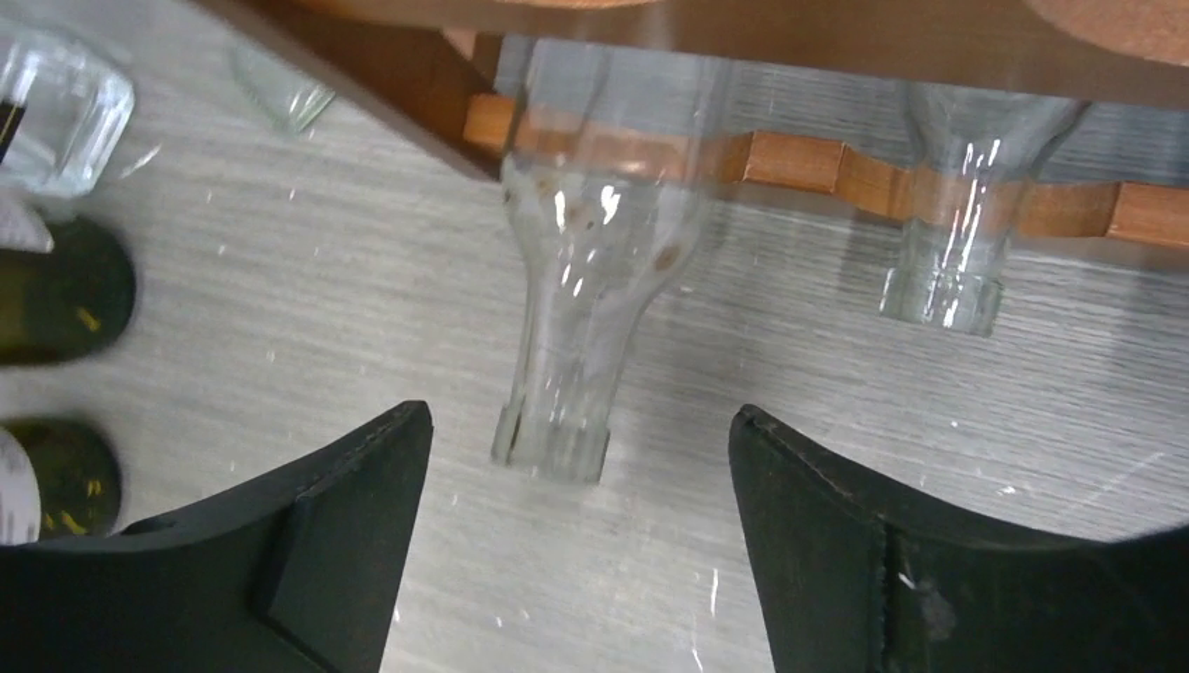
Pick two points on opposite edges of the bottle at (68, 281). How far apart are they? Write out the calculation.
Physical span ~ 6.0 cm
Edges: (68, 222), (68, 359)
Span in pixels = 359 - 222 = 137 px
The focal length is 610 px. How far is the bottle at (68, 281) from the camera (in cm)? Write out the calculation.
Depth = focal length * physical span / span in pixels = 610 * 6.0 / 137 = 26.7 cm
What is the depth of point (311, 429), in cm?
25.8
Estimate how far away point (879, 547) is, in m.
0.07
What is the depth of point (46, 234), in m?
0.24
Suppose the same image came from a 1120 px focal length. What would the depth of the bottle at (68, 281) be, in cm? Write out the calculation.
Depth = focal length * physical span / span in pixels = 1120 * 6.0 / 137 = 49.1 cm
